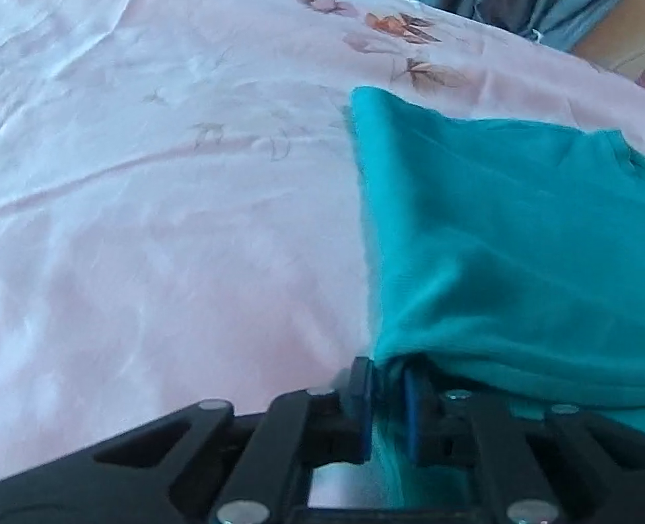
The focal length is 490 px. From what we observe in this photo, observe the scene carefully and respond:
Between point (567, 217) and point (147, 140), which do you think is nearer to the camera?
point (147, 140)

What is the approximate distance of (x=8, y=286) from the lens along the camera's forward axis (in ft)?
0.46

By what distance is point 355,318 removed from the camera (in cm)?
16.8

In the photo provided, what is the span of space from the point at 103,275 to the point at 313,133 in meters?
0.13

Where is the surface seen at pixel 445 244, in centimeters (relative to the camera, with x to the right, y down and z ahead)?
(4.5, -0.6, 17.6)

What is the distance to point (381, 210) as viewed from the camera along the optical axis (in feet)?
0.65

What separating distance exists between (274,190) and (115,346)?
9.6 centimetres

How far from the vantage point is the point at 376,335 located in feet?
0.54

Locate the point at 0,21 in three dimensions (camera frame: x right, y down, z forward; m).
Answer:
(-0.225, -0.157, 0.249)

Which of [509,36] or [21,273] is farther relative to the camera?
[509,36]

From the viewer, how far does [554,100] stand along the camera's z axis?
355 millimetres

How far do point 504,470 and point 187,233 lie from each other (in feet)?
0.46

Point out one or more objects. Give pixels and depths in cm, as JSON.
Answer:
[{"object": "bed", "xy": [104, 152], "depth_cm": 19.5}]

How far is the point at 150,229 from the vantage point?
0.17 metres

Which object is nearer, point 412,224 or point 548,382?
point 548,382

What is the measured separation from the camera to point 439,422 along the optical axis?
0.10 meters

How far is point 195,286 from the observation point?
161 mm
